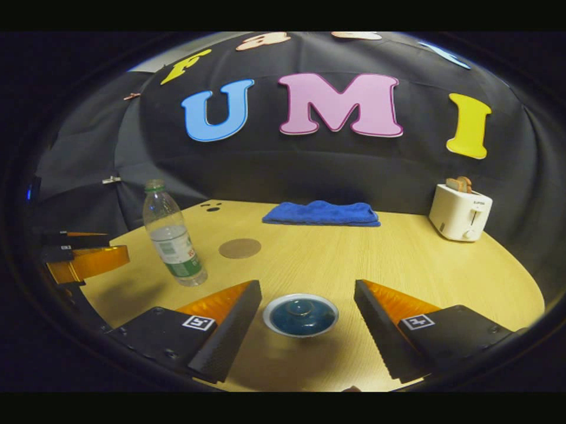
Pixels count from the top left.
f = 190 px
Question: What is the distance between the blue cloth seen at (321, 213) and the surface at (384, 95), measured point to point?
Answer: About 48.0 cm, straight-line.

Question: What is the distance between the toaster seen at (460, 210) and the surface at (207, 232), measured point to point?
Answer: About 71.6 cm, straight-line.

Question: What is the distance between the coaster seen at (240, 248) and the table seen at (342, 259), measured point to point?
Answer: About 24.1 cm, straight-line.

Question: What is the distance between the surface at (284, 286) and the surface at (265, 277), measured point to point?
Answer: About 4.6 cm, straight-line.

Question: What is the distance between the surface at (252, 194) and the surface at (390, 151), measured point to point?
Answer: About 54.0 cm, straight-line.

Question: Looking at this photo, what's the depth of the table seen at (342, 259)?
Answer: 36.1 cm from the camera.

